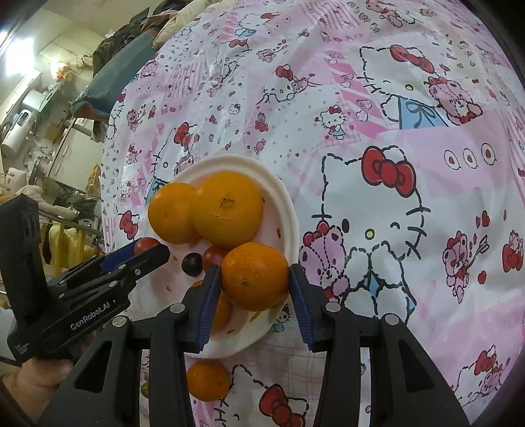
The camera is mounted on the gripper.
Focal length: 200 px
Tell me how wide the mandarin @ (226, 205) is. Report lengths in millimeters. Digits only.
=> 58
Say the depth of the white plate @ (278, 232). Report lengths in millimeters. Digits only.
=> 160
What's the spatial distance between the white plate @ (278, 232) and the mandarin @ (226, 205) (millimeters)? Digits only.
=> 45
